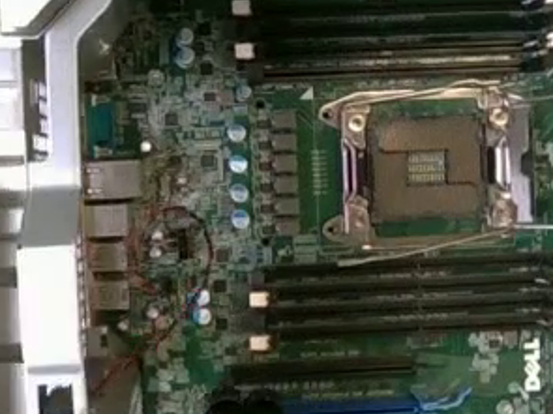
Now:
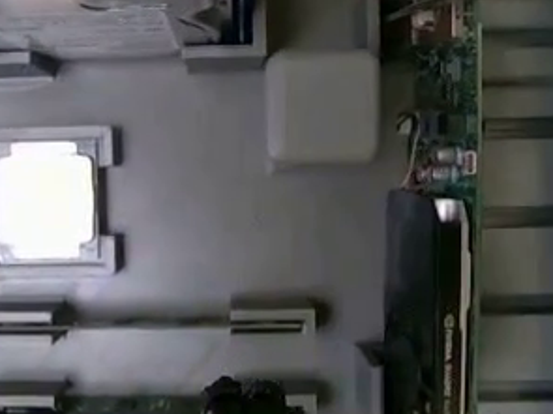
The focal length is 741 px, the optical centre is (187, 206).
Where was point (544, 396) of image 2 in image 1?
out of view
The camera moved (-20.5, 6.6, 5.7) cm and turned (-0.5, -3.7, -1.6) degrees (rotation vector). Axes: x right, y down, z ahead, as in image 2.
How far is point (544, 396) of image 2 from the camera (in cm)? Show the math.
Same point in image 1: out of view, so can't triangulate
Estimated depth ≈ 32.7 cm
